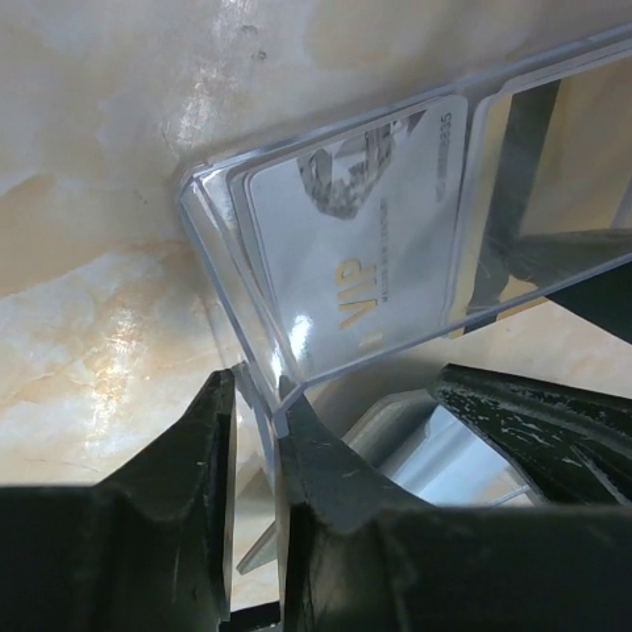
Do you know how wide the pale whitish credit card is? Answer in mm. 58
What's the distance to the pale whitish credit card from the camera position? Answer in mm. 145
